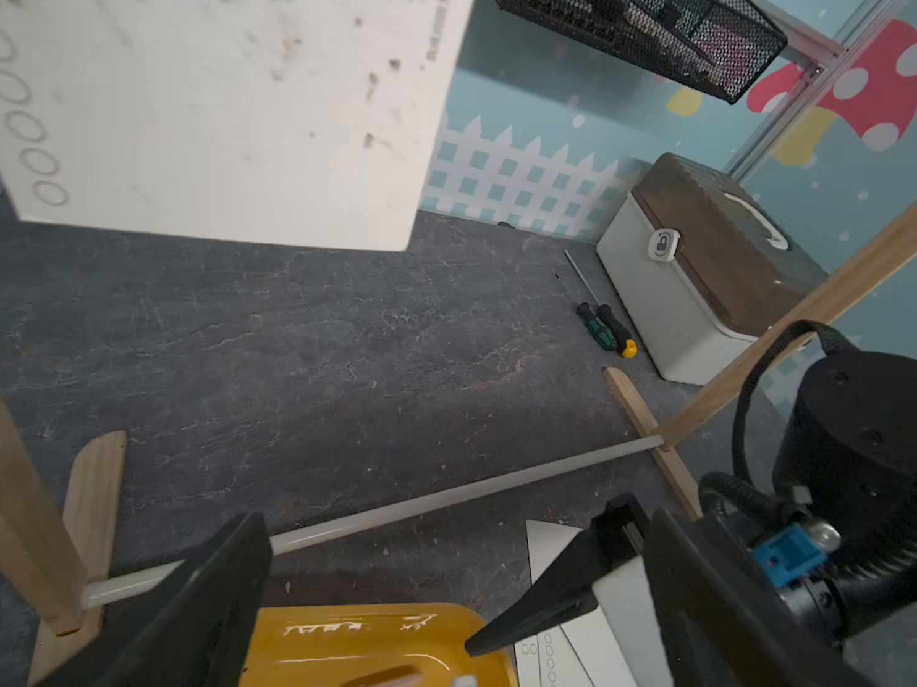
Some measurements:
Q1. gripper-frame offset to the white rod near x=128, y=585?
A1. Left 214 mm; down 189 mm; forward 103 mm.

